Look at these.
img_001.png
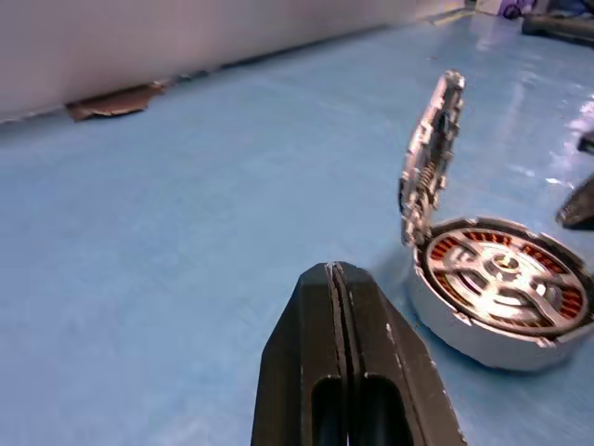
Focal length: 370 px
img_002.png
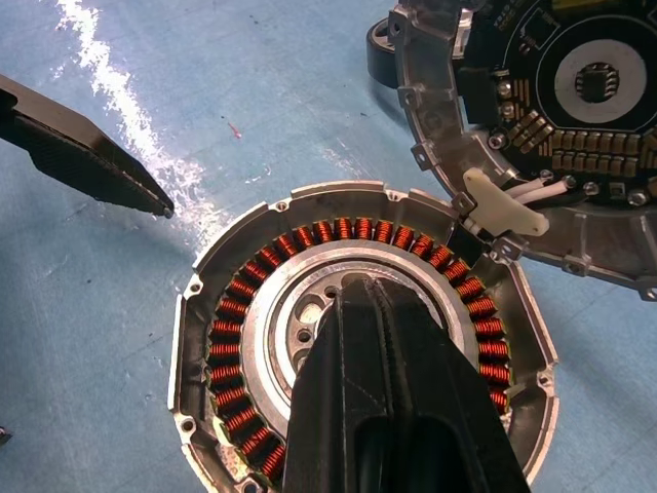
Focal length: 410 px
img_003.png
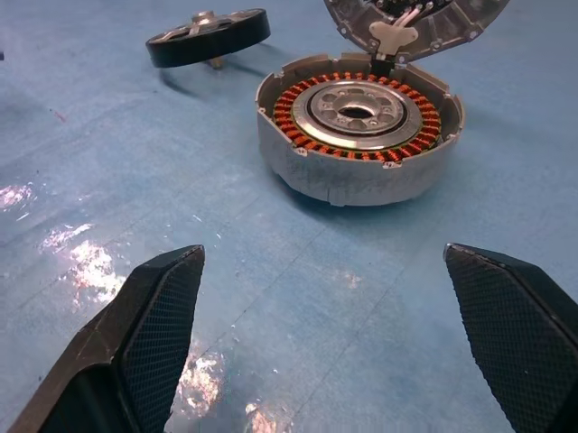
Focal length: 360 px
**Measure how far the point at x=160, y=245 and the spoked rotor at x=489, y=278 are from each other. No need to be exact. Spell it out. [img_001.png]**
Twenty-one centimetres

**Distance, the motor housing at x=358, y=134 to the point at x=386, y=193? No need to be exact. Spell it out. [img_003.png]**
Three centimetres

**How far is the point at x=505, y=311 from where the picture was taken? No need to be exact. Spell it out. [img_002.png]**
Eleven centimetres

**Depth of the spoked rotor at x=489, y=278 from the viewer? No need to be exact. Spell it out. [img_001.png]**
Nineteen centimetres

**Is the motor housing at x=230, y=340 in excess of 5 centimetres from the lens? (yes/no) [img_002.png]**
Yes

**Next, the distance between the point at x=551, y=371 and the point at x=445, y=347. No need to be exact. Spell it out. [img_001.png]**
Six centimetres

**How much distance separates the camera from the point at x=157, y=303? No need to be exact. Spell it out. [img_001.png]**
Twenty-two centimetres

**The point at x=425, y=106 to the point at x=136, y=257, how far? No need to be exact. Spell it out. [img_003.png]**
Seventeen centimetres

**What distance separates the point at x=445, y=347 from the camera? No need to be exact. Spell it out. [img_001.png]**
Twenty centimetres

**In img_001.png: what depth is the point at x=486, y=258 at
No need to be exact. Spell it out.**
Twenty-one centimetres

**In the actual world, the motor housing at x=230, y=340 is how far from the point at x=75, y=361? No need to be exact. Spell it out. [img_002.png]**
Six centimetres

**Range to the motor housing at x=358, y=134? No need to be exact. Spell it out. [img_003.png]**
Seventeen centimetres

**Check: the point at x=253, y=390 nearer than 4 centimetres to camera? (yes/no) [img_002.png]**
No

